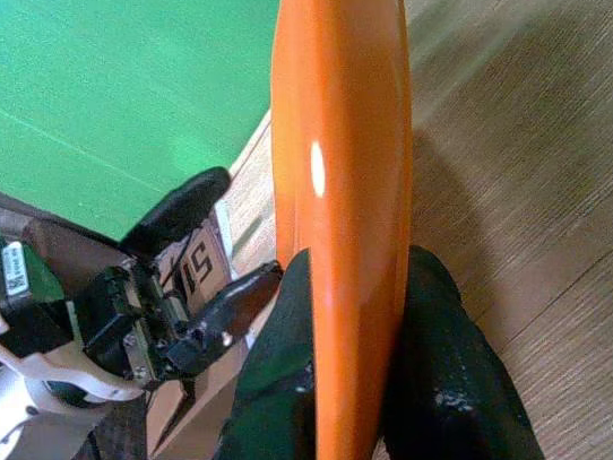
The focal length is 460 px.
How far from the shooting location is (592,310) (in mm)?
130

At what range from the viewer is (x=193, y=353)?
0.217 metres

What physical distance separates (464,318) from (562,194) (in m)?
0.105

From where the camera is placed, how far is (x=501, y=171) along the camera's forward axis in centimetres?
16.8

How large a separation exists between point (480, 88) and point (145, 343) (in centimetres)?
19.3

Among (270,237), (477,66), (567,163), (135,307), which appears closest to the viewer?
(567,163)

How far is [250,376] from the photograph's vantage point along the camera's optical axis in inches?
2.56

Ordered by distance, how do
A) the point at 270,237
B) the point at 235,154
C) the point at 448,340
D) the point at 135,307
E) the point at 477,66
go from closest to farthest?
the point at 448,340
the point at 477,66
the point at 135,307
the point at 270,237
the point at 235,154

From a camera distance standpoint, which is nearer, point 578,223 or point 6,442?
point 578,223

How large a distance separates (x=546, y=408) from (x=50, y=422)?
23.7cm

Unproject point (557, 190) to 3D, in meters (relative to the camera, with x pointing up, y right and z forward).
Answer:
(0.013, 0.084, 0.149)

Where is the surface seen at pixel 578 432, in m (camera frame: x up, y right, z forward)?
(-0.055, 0.074, 0.123)

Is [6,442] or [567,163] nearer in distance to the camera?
[567,163]

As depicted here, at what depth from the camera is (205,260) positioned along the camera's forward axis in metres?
0.312

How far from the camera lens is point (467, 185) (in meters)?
0.178

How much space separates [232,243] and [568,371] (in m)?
0.225

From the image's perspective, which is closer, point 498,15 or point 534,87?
point 534,87

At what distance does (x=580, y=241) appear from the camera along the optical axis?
13.8cm

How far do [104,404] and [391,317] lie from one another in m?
0.243

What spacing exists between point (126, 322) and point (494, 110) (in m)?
0.192

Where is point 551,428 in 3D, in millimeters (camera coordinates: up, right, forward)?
(-57, 70, 128)

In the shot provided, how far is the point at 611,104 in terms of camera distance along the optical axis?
144mm

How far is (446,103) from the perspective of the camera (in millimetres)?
199
